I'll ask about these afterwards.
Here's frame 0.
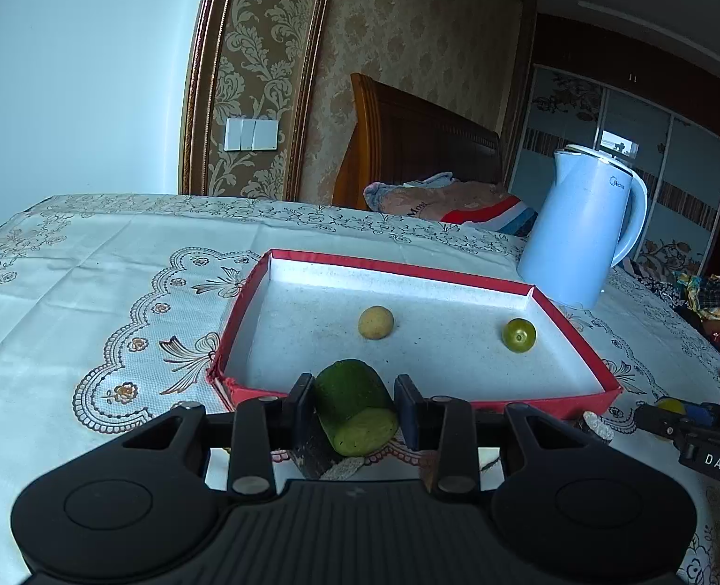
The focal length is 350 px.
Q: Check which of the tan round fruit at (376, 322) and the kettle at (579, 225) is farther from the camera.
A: the kettle
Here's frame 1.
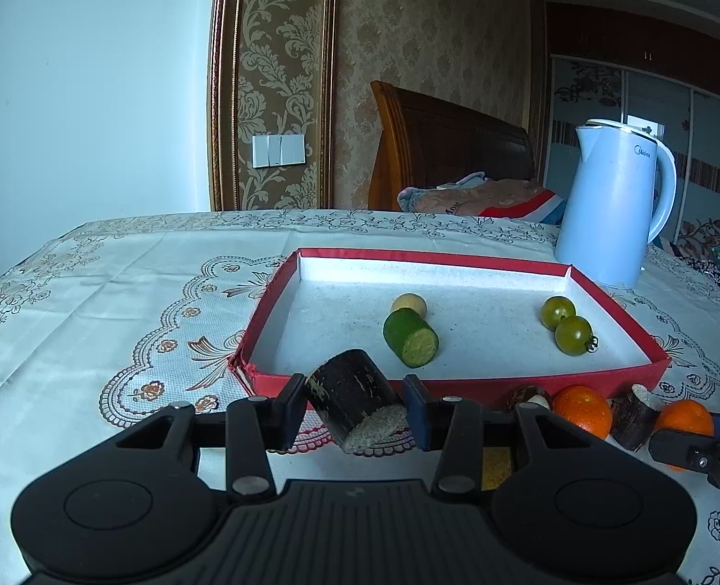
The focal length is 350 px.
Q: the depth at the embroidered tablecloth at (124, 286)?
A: about 33.1 cm
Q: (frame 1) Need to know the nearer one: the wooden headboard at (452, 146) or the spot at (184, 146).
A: the spot at (184, 146)
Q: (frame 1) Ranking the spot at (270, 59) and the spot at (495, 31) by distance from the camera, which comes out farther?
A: the spot at (495, 31)
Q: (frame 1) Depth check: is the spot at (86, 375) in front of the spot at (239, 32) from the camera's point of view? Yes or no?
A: yes
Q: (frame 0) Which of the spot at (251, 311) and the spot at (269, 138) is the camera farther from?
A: the spot at (269, 138)
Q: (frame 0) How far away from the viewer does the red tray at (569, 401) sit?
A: about 22.1 cm
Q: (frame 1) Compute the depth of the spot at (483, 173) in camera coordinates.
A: about 164.1 cm
